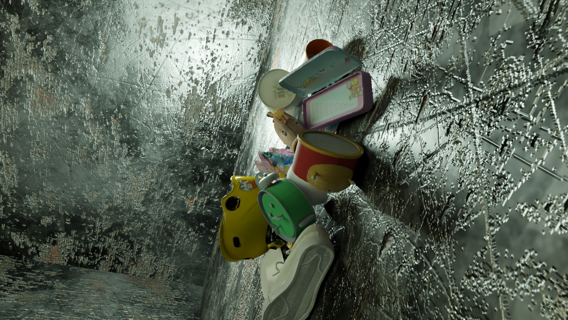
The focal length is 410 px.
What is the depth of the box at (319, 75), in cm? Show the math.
Endpoints: (302, 117), (371, 77)
True size ≈ 15.4 cm
Size in the image = √((371 - 302)² + (117 - 77)²) = 80 px
Distance from the camera = focal length × true size / size in the image = 410 × 15.4 / 80 = 78.9 cm
